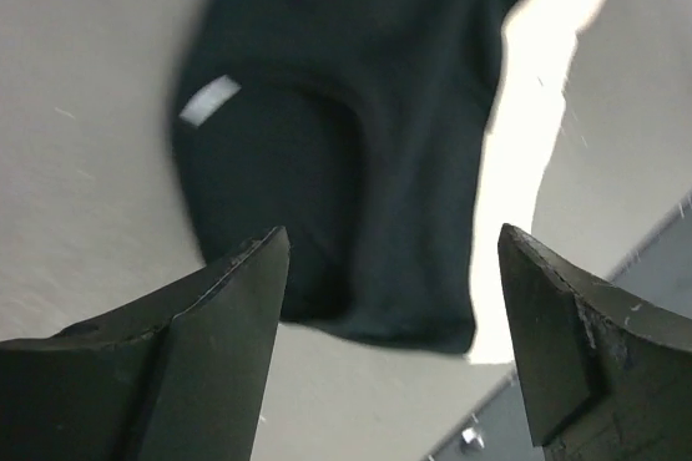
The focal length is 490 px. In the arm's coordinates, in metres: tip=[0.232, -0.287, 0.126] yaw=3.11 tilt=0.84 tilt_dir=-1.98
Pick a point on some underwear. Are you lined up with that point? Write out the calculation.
Underwear: at (357, 64)
Spot straight below the gripper: (313, 192)
Error right in the image ≈ 0.023 m
Error up in the image ≈ 0.065 m
Image right, in the arm's axes = (cos(yaw), sin(yaw)) = (cos(3.11), sin(3.11)) = (-1.000, 0.032)
Image up, in the arm's axes = (-sin(yaw), cos(yaw)) = (-0.032, -1.000)
Move = error right × image right + error up × image up = 0.023 × (-1.000, 0.032) + 0.065 × (-0.032, -1.000) = (-0.025, -0.064) m
Goal = tip + move = (0.232, -0.287) + (-0.025, -0.064) = (0.207, -0.351) m
Length of the move = √((-0.025)² + (-0.064)²) = 0.069 m
Lined up (within 0.02 m)? 0.069 ≥ 0.02, so no
